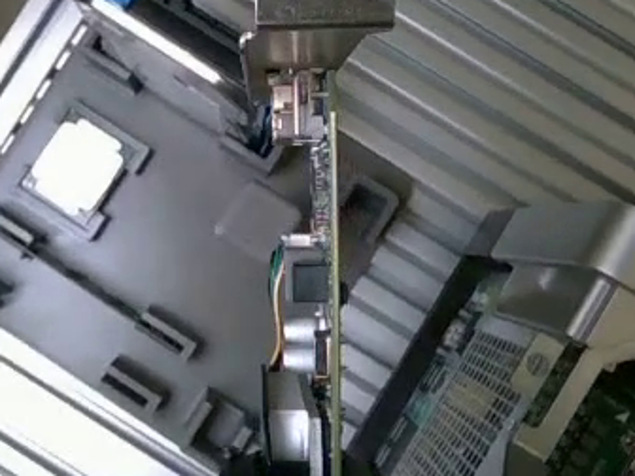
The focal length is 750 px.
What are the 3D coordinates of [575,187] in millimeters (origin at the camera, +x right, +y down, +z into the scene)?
(155, -31, 468)

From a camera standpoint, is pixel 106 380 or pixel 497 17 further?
pixel 497 17

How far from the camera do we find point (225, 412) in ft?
1.402

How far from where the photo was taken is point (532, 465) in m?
0.301

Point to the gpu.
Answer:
[324, 208]

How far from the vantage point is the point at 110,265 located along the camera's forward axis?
17.15 inches

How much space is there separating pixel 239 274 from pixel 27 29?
0.651 feet

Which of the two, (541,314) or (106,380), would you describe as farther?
(106,380)

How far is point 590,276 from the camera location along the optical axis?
30.5cm

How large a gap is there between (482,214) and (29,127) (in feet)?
0.911

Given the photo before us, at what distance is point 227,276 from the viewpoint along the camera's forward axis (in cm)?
44.3

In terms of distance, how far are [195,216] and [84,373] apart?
0.114 m

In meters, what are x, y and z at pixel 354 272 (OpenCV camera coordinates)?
(0.021, 0.020, 0.451)

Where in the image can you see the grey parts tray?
(146, 286)

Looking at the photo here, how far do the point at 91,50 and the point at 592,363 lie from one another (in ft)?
0.960

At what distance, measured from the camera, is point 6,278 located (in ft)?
1.401

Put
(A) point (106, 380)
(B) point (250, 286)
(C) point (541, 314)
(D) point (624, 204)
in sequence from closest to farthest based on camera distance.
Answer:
(D) point (624, 204) → (C) point (541, 314) → (A) point (106, 380) → (B) point (250, 286)

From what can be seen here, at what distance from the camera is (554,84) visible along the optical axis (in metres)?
0.469

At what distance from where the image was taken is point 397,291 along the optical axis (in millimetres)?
459
